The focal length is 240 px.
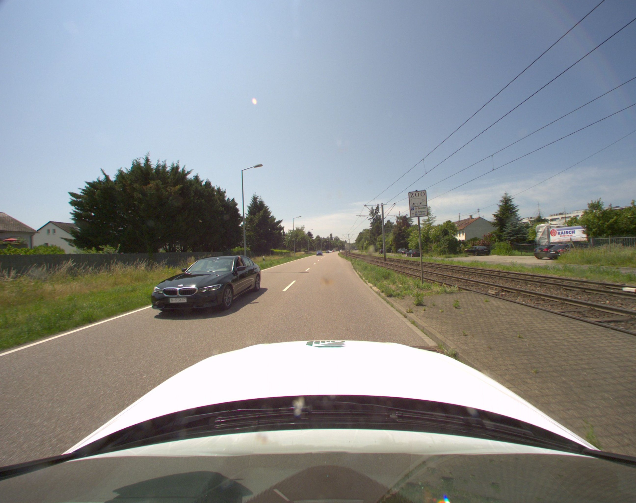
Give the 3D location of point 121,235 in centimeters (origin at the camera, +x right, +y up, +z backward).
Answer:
(-1873, 136, -2212)

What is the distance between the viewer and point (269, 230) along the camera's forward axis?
2311 inches

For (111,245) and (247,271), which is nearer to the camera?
(247,271)

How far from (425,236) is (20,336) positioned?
4770cm

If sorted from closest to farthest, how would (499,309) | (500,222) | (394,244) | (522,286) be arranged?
(499,309), (522,286), (500,222), (394,244)

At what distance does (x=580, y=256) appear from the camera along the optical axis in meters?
17.5

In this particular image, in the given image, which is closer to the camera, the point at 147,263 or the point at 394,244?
the point at 147,263

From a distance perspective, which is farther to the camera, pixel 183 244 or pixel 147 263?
pixel 183 244

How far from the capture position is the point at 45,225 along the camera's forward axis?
4331cm

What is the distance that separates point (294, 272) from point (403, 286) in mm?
10826

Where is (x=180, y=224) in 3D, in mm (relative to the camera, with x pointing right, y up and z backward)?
(-13492, 2431, -22589)

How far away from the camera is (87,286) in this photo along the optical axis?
9886mm

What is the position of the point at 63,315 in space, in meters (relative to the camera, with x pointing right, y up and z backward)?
(-5.81, -1.44, -5.34)

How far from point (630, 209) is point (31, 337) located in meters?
39.6

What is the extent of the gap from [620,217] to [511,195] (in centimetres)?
1603

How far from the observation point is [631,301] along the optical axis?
20.4 ft

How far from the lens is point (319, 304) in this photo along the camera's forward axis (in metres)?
6.96

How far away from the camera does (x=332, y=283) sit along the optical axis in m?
11.4

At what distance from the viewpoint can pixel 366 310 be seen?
20.2 feet

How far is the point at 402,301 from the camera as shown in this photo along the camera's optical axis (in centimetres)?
668

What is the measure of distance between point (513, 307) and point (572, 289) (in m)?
5.48

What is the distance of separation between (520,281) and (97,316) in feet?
48.8

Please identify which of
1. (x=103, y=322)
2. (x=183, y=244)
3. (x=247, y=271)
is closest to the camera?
(x=103, y=322)
